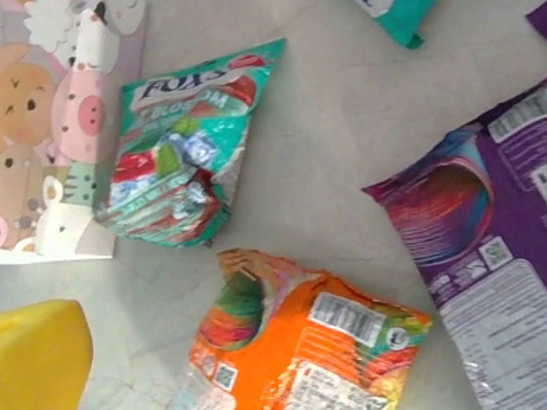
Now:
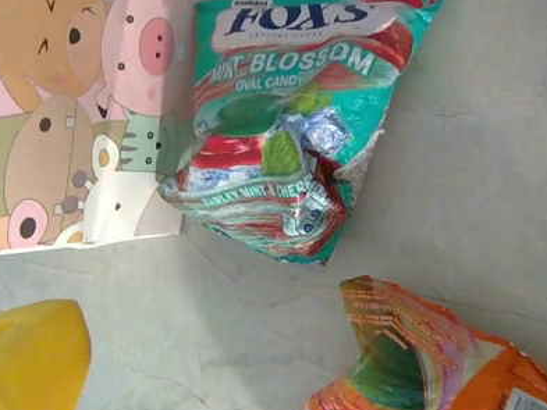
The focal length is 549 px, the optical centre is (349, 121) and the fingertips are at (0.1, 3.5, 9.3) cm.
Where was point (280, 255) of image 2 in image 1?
[177, 242]
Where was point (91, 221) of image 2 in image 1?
[41, 237]
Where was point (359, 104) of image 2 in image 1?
[221, 128]
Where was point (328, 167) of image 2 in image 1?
[206, 175]
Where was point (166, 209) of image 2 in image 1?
[100, 232]
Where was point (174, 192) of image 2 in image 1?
[103, 212]
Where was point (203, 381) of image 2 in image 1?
[132, 370]
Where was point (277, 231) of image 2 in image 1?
[171, 219]
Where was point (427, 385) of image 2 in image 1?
[266, 297]
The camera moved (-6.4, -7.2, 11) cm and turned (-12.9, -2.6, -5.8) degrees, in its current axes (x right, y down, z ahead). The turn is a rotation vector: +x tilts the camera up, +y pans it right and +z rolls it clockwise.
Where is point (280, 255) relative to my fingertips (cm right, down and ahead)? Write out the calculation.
In image 1: (177, 242)
Lens distortion: small
Corrected for the turn = (177, 242) rotated by (12.9, 2.6, 5.8) degrees = (202, 100)
Disparity in y = 100 - 255 = -155 px
Pixels from centre = 100 - 121 = -21 px
Depth = (focal length * move down - pixels from centre * move ahead) / disparity = (549 * (-7.2) - (-21) * 11) / (-155) = (-3952.8 - (-231)) / (-155) = -3721.8 / (-155) = 24.0 cm
Right of the camera = (x - centre x) * depth / focal length = (280 - 349) * 24.0 / 549 = -3.0 cm
Down from the camera = (y - centre y) * depth / focal length = (255 - 121) * 24.0 / 549 = 5.9 cm
From the fingertips = (right, down, depth) - fingertips = (-3.0, 5.9, 24.0) - (0.1, 3.5, 9.3) = (-3.1, 2.4, 14.7) cm
Between the fingers? no
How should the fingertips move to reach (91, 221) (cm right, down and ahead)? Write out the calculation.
In image 1: (41, 237)
Lens distortion: small
Corrected for the turn = (41, 237) rotated by (12.9, 2.6, 5.8) degrees = (74, 82)
Disparity in y = 82 - 221 = -139 px
Pixels from centre = 82 - 121 = -39 px
Depth = (focal length * move down - pixels from centre * move ahead) / disparity = (549 * (-7.2) - (-39) * 11) / (-139) = (-3952.8 - (-429)) / (-139) = -3523.8 / (-139) = 25.4 cm
Right of the camera = (x - centre x) * depth / focal length = (91 - 349) * 25.4 / 549 = -11.9 cm
Down from the camera = (y - centre y) * depth / focal length = (221 - 121) * 25.4 / 549 = 4.6 cm
From the fingertips = (right, down, depth) - fingertips = (-11.9, 4.6, 25.4) - (0.1, 3.5, 9.3) = (-12.0, 1.1, 16.1) cm
Between the fingers? no
